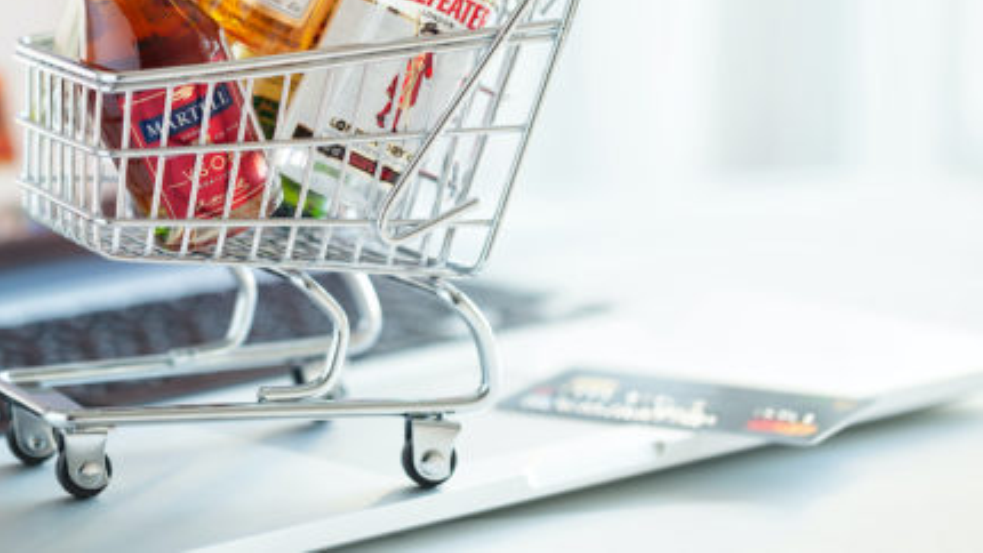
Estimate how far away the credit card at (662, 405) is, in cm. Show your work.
Edge pixels: (527, 386), (849, 423)
Actual span ≈ 9.0 cm
Span in the image = √((849 − 527)² + (423 − 386)²) = 324 px
Focal length ≈ 3250 px
Distance from the camera = focal length × actual span / span in the image = 3250 × 9.0 / 324 = 90.3 cm
